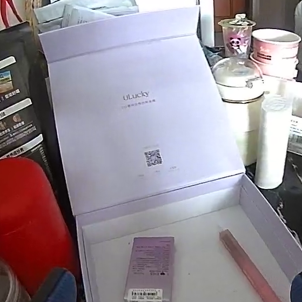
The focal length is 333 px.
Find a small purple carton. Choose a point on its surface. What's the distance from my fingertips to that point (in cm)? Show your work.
Where the fingertips would meet: pixel (179, 269), depth ≈ 13.1 cm
Small purple carton: pixel (151, 273), depth ≈ 36.3 cm
Ahead = object depth - fingertip depth = 36.3 - 13.1 = 23.2 cm
Right of the fingertips ≈ -3.2 cm
Down from the fingertips ≈ 6.6 cm
Straight-line distance = sqrt(ahead^2 + right^2 + down^2) = sqrt(23.2^2 + (-3.2)^2 + 6.6^2) = 24.3 cm
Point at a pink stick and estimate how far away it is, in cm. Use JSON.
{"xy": [252, 274], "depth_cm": 36.0}
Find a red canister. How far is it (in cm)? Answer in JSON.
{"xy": [9, 218], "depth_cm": 27.0}
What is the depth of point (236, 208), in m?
0.453
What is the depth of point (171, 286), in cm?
35.0
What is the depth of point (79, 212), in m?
0.385
